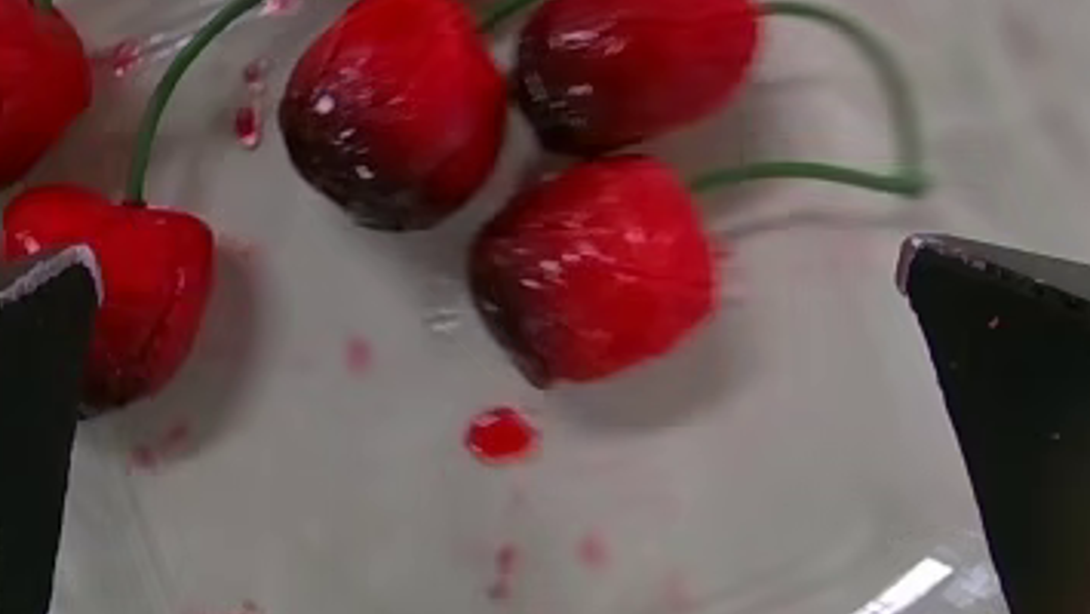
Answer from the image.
(1) how wide the cherries at <397, 102> is, in cm?
Solution: 2.8 cm
(2) Tell me the distance from the camera to the cherries at <397, 102>. I need it in cm.
Solution: 14.6 cm
